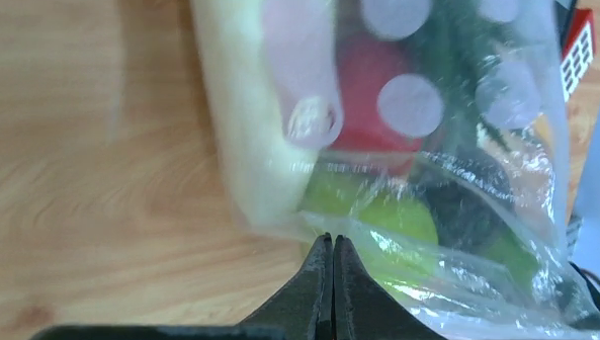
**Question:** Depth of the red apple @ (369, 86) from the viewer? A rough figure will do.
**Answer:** 19 cm

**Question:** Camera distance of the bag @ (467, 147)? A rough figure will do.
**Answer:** 20 cm

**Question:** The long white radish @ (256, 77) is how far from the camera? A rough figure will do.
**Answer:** 19 cm

